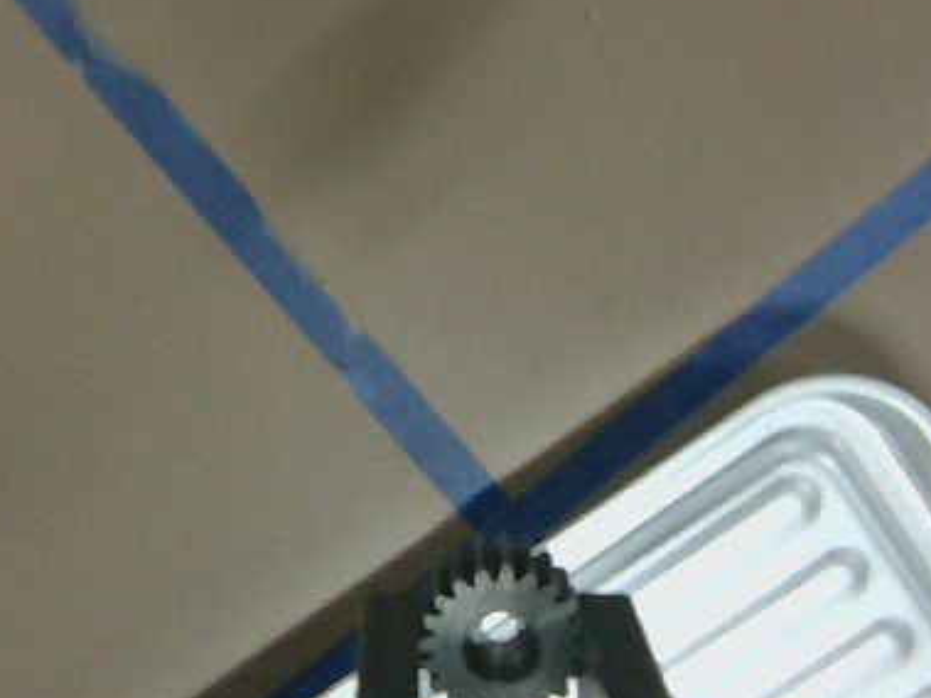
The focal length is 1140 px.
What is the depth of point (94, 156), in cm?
21.6
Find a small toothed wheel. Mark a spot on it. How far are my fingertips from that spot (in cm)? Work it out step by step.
Where the fingertips would meet: pixel (496, 667), depth ~ 16.0 cm
Small toothed wheel: pixel (502, 647), depth ~ 15.0 cm
Forward = object depth - fingertip depth = 15.0 - 16.0 = -1.0 cm
Right of the fingertips ~ 0.0 cm
Down from the fingertips ~ -0.6 cm
Straight-line distance = sqrt(forward**2 + right**2 + down**2) = sqrt((-1.0)**2 + 0.0**2 + (-0.6)**2) = 1.2 cm
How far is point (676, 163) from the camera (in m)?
0.222
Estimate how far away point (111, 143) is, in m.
0.216
